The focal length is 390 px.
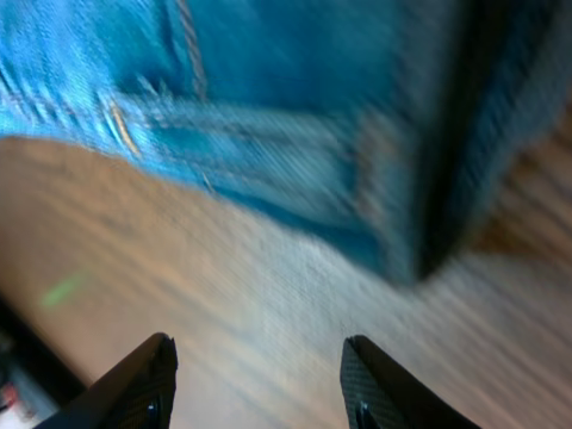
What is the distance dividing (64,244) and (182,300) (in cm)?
9.6

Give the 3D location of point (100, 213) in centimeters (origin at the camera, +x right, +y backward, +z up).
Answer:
(-9.3, -18.7, 0.0)

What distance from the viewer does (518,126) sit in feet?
0.28

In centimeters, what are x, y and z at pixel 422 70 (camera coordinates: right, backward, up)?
(2.9, -8.4, 3.0)

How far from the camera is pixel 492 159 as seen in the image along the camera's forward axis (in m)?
0.09

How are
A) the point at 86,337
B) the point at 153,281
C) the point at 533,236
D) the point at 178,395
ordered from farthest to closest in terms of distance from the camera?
the point at 86,337 > the point at 178,395 > the point at 153,281 > the point at 533,236

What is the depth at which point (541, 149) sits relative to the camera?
86 millimetres

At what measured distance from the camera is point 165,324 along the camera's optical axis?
0.20 metres

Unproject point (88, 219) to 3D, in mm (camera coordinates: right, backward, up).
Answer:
(-104, -196, -3)

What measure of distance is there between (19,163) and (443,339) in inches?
9.02

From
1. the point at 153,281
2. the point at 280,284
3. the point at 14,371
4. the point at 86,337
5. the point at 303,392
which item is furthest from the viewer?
the point at 14,371

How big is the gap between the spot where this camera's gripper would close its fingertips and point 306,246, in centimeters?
4.5

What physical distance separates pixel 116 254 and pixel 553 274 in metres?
0.18

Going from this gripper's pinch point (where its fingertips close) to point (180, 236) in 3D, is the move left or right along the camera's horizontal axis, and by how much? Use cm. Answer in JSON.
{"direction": "left", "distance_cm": 3.8}

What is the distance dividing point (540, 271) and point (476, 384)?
4.5cm

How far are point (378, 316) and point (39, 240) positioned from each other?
0.22 m

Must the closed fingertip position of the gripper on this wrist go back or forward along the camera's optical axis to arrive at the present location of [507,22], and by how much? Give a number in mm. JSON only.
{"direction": "back", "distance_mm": 18}

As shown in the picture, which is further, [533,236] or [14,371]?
[14,371]

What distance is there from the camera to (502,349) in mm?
112

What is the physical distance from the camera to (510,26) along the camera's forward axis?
3.02 inches

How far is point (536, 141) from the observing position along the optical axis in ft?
0.28

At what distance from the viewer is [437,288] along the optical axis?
0.372 ft

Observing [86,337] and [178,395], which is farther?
[86,337]

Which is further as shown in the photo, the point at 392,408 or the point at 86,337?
the point at 86,337

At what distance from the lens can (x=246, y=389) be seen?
18.9cm

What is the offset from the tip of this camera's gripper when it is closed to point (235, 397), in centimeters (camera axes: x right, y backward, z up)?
(-1.9, -10.4, -6.0)

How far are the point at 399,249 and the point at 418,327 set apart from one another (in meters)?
0.03
